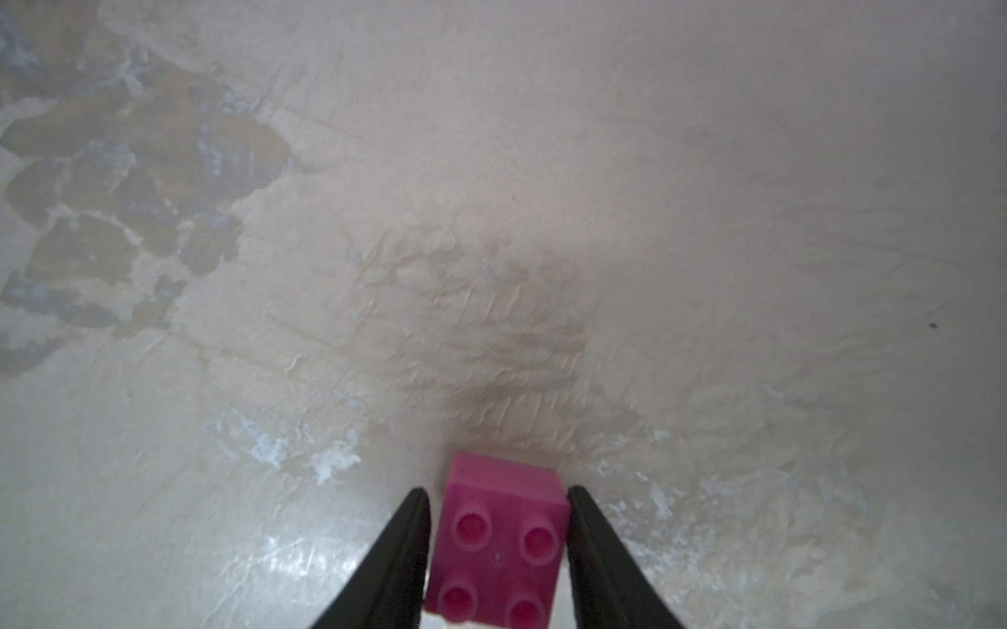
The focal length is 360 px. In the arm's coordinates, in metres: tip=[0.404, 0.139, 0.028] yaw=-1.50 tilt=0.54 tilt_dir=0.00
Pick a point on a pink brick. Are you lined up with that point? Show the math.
Pink brick: pixel (499, 544)
Going straight down, the gripper lands at: (499, 513)
Offset right in the image ≈ 0.000 m
Offset up in the image ≈ -0.002 m
Image right, in the arm's axes = (cos(yaw), sin(yaw)) = (cos(-1.50), sin(-1.50)) = (0.071, -0.997)
Image up, in the arm's axes = (-sin(yaw), cos(yaw)) = (0.997, 0.071)
Move = offset right × image right + offset up × image up = 0.000 × (0.071, -0.997) + (-0.002) × (0.997, 0.071) = (-0.002, 0.000) m
New position = tip + move = (0.404, 0.139) + (-0.002, 0.000) = (0.402, 0.139) m
Length of the move = √((-0.002)² + 0.000²) = 0.002 m
Lined up (within 0.02 m)? 0.002 < 0.02, so yes
